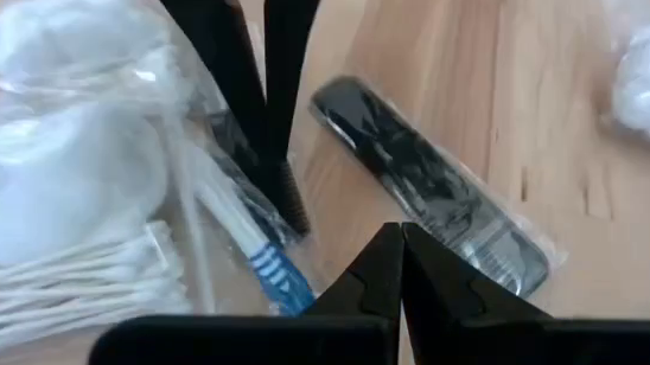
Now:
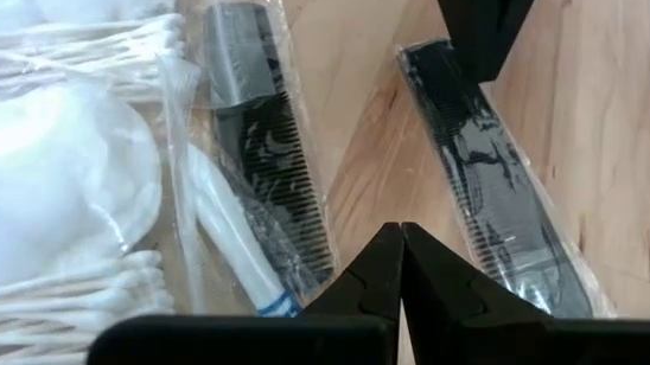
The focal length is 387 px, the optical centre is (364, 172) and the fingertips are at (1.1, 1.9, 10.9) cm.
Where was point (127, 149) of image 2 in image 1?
[141, 150]
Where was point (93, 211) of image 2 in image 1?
[115, 195]
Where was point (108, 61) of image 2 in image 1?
[122, 86]
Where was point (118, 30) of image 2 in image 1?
[127, 62]
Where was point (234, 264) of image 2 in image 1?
[227, 224]
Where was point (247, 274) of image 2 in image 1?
[238, 230]
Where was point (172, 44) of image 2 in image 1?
[170, 68]
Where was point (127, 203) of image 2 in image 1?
[141, 187]
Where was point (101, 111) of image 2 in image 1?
[117, 123]
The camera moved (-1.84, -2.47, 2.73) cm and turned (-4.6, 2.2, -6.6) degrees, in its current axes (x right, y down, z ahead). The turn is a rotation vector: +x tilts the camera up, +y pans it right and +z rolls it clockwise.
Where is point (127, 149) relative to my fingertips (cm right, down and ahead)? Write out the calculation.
Same point in image 1: (141, 150)
Lens distortion: small
Corrected for the turn = (141, 150) rotated by (4.6, -2.2, 6.6) degrees = (124, 90)
Shift in y = 90 − 149 = -59 px
Pixels from centre = 90 − 172 = -82 px
Depth = (focal length × move down − pixels from centre × move ahead) / shift = (387 × (-2.47) − (-82) × 2.73) / (-59) = (-955.89 − (-223.86)) / (-59) = -732.03 / (-59) = 12.4 cm
Right of the camera = (x − centre x) × depth / focal length = (127 − 364) × 12.4 / 387 = -7.6 cm
Down from the camera = (y − centre y) × depth / focal length = (149 − 172) × 12.4 / 387 = -0.7 cm
Offset = (right, down, depth) − fingertips = (-7.6, -0.7, 12.4) − (1.1, 1.9, 10.9) = (-8.7, -2.6, 1.5) cm
Between the fingers? no
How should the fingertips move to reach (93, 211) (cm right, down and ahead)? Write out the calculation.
Same point in image 1: (115, 195)
Lens distortion: small
Corrected for the turn = (115, 195) rotated by (4.6, -2.2, 6.6) degrees = (94, 134)
Shift in y = 134 − 211 = -77 px
Pixels from centre = 134 − 172 = -38 px
Depth = (focal length × move down − pixels from centre × move ahead) / shift = (387 × (-2.47) − (-38) × 2.73) / (-77) = (-955.89 − (-103.74)) / (-77) = -852.15 / (-77) = 11.1 cm
Right of the camera = (x − centre x) × depth / focal length = (93 − 364) × 11.1 / 387 = -7.8 cm
Down from the camera = (y − centre y) × depth / focal length = (211 − 172) × 11.1 / 387 = 1.1 cm
Offset = (right, down, depth) − fingertips = (-7.8, 1.1, 11.1) − (1.1, 1.9, 10.9) = (-8.9, -0.8, 0.2) cm
Between the fingers? no
